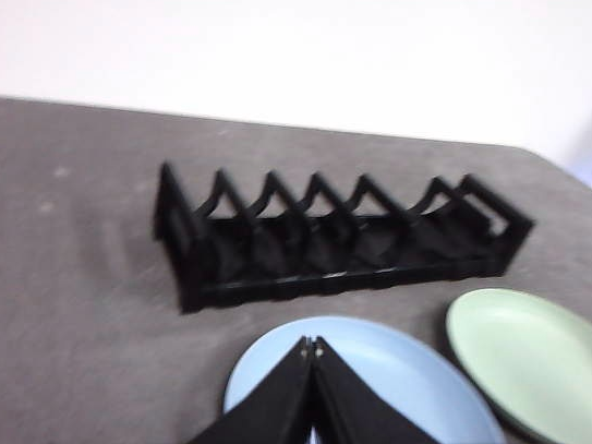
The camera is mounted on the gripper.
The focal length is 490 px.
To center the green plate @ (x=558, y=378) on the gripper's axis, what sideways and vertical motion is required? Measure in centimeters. Right by 23.3 centimeters and down by 20.2 centimeters
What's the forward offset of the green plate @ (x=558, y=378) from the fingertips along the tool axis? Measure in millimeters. 283 millimeters
